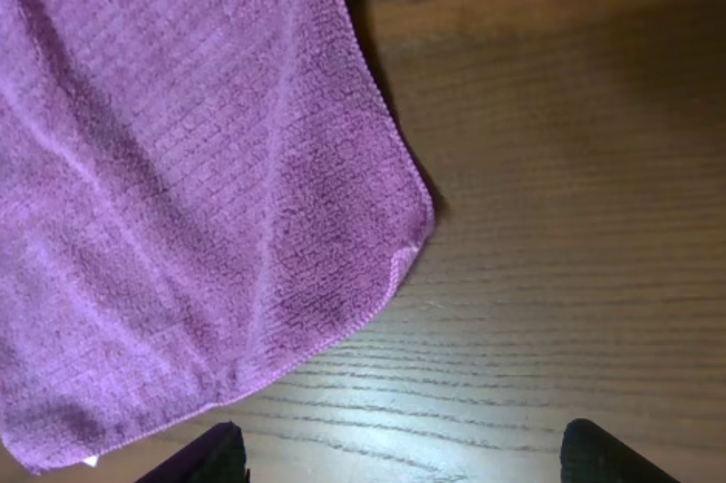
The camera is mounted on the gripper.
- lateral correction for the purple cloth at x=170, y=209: Left.
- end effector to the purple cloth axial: 16.3 centimeters.
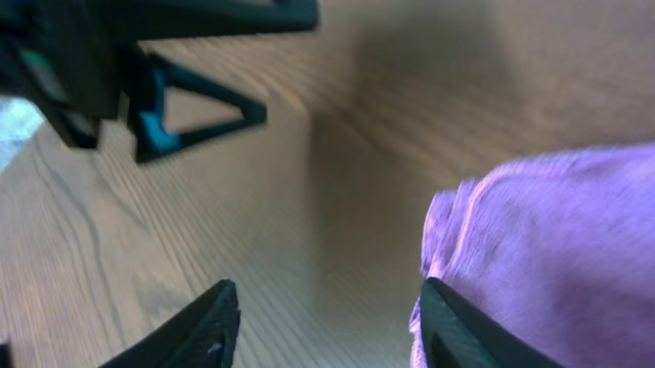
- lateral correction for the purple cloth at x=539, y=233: Right.
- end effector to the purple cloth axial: 7.8 centimeters.
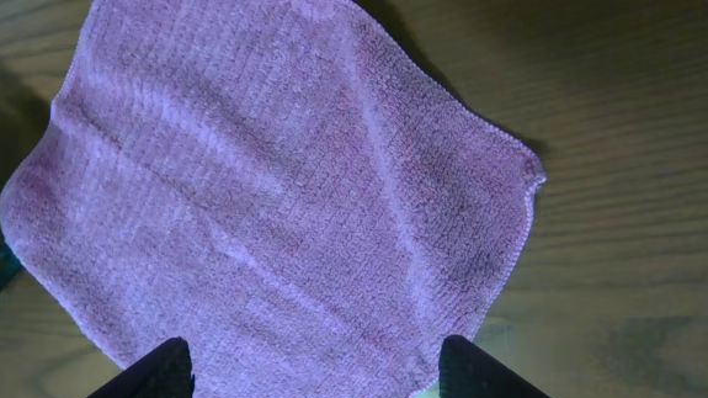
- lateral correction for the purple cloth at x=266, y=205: Left.
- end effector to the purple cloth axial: 15.3 centimeters.
